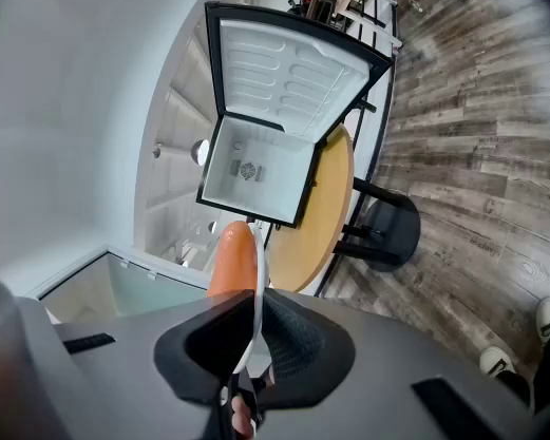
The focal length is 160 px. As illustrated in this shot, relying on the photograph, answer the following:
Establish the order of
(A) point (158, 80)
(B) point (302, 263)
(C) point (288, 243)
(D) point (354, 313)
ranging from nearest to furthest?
1. (D) point (354, 313)
2. (B) point (302, 263)
3. (C) point (288, 243)
4. (A) point (158, 80)

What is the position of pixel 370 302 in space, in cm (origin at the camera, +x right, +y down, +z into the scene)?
(68.7, 59.2, 101.0)

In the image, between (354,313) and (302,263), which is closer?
(354,313)

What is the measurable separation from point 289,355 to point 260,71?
0.581 m

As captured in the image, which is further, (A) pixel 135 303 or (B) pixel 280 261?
(A) pixel 135 303

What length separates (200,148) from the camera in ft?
9.011

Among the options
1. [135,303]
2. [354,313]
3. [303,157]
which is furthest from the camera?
[135,303]

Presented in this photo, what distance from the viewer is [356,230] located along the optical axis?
128.4cm

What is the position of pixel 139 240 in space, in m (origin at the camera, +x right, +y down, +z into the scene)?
(-1.525, 0.250, 1.456)

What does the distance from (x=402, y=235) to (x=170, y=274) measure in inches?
76.17

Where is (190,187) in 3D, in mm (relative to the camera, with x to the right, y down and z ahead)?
(-2053, -790, 3524)

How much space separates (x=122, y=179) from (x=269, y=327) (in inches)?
74.04

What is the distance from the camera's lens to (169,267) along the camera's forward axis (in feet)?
4.475

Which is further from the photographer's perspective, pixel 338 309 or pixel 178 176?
pixel 178 176

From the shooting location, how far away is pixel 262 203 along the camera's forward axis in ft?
2.922

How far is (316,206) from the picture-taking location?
63.2 cm

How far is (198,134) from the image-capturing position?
322.4 cm

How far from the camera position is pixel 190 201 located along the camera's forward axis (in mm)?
3645

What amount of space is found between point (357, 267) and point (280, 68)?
4.576ft

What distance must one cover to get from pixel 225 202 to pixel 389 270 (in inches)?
43.49

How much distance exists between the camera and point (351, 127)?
1.530m

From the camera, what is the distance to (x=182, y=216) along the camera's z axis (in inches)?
144.69

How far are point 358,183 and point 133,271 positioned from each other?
2088mm
